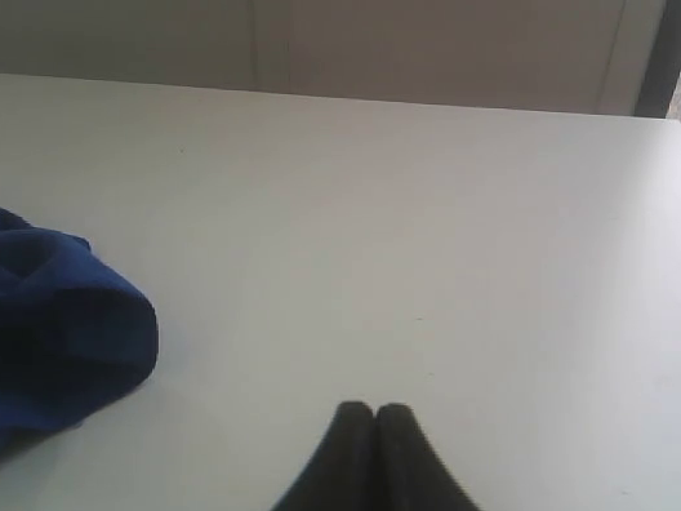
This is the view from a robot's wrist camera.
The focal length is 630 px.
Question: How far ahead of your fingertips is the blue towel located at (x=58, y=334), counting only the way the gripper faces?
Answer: 0.20 metres

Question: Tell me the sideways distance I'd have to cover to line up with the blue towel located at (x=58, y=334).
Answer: 0.16 metres left

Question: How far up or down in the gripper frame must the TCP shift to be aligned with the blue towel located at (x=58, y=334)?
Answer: 0.07 metres down

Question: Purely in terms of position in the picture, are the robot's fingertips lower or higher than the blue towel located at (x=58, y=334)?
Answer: lower

